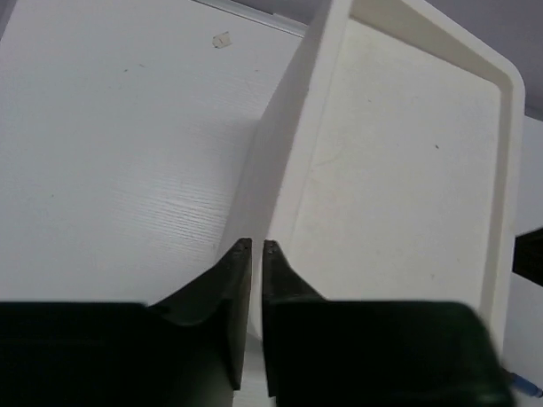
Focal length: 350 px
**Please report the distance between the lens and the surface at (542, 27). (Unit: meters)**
About 0.504 m

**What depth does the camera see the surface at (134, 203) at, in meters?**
About 0.441 m

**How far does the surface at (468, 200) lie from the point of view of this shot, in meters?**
About 0.273 m

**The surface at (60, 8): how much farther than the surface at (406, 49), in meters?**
About 0.182 m

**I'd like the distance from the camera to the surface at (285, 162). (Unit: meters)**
About 0.207 m

